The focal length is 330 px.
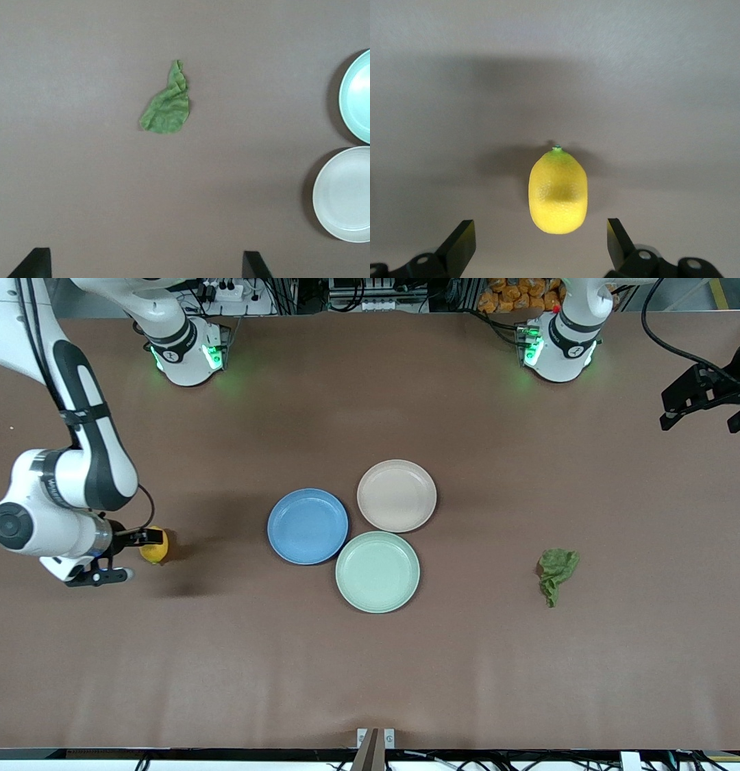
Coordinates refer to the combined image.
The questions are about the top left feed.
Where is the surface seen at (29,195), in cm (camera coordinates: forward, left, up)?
(65.2, 32.1, -11.6)

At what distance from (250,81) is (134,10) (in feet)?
0.876

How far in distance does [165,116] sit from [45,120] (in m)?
0.240

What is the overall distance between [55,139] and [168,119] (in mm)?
231

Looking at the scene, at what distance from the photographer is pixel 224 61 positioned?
0.650m

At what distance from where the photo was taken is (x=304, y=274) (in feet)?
2.294

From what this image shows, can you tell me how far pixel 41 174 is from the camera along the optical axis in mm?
650

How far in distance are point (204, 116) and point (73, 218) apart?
34.4cm

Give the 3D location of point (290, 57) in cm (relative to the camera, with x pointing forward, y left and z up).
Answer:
(65.7, -20.9, 16.1)

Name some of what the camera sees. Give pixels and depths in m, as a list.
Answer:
- beige plate (362,193): 0.683 m
- lettuce (167,106): 0.643 m

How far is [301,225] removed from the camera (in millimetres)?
689

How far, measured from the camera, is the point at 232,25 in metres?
0.645

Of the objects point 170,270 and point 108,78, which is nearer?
point 108,78

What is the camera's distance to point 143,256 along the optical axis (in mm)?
677

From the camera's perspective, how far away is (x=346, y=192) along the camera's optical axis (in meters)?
0.680

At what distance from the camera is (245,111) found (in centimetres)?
66.1
